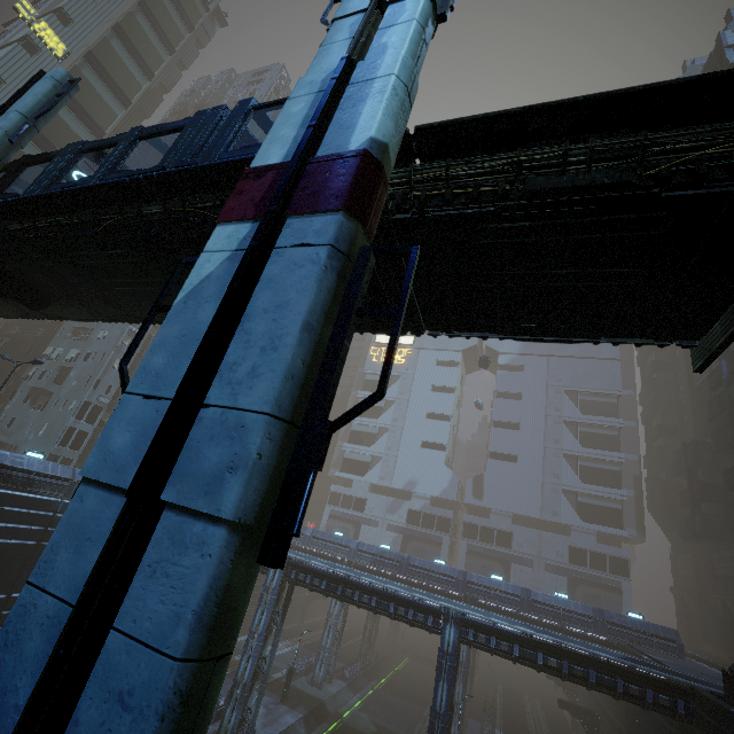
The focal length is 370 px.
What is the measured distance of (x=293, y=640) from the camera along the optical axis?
49688 mm

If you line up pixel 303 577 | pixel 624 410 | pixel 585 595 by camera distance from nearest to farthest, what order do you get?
pixel 303 577 < pixel 585 595 < pixel 624 410

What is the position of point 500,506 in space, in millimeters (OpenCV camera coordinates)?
(22606, 23576, 62094)

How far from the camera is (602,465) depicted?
6084cm

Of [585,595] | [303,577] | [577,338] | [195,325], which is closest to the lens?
[195,325]

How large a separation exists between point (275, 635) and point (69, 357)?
1554 inches

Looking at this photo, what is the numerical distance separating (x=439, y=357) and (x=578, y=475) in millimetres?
33318

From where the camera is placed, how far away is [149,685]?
2.54m

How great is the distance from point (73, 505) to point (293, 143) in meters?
5.26

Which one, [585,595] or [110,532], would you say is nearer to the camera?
[110,532]

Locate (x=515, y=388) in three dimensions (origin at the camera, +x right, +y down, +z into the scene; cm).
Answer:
(2863, 409, 7075)

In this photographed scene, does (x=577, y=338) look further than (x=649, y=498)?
No

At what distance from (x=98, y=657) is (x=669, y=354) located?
8366 cm

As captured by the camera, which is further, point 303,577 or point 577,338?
point 303,577

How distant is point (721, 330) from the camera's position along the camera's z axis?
7102 millimetres

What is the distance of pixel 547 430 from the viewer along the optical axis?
214 ft

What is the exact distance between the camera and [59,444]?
126 ft

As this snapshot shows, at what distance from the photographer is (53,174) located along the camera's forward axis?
458 inches

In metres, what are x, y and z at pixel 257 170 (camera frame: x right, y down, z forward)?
(-1.58, -2.83, 5.28)

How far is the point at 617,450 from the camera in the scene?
6119cm

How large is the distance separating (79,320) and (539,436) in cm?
6720

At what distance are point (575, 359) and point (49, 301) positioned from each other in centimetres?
7606

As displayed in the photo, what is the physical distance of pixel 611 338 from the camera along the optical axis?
335 inches
